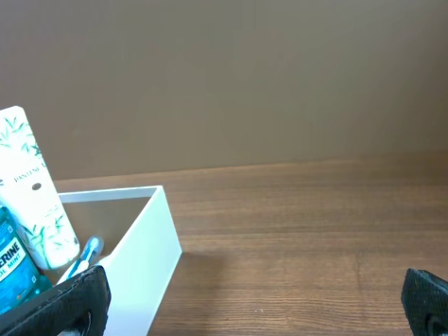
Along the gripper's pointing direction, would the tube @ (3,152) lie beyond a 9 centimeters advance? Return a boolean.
True
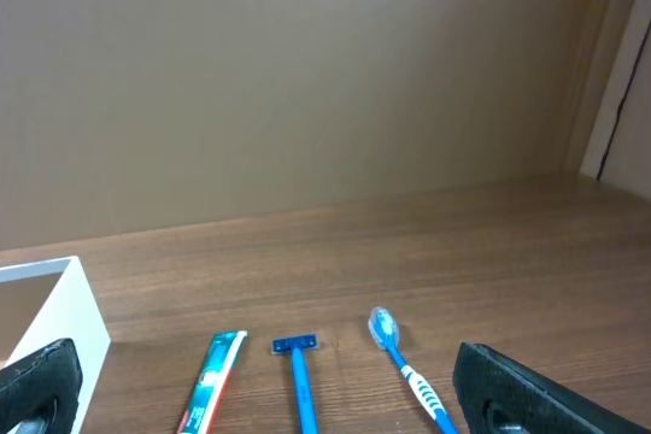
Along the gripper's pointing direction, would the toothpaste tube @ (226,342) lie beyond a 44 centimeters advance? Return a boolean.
False
